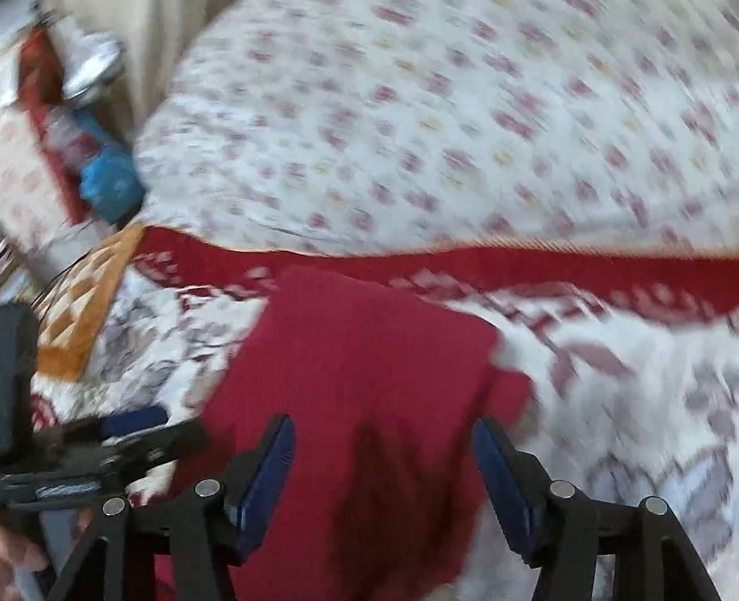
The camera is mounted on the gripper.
Q: Is the blue bag @ <108, 178> less than 30 cm from the camera?
A: No.
Q: Is pixel <414, 126> less than 90 cm from the camera?
A: Yes.
Q: Is pixel <182, 271> less than 26 cm from the camera?
A: No.
Q: Is the orange checked cloth @ <91, 301> less than 92 cm from the camera?
A: Yes.
Q: Is pixel <156, 101> less than 47 cm from the camera?
A: No.
Q: Is pixel <208, 273> less than 29 cm from the camera?
A: No.
Q: i need the depth for pixel <507, 220>
Tell me briefly.
A: Pixel <507, 220> sits about 38.5 cm away.
